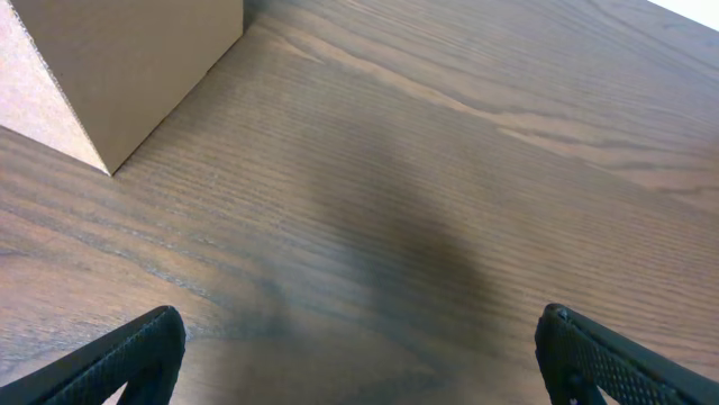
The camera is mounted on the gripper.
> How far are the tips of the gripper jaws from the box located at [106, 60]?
15 centimetres
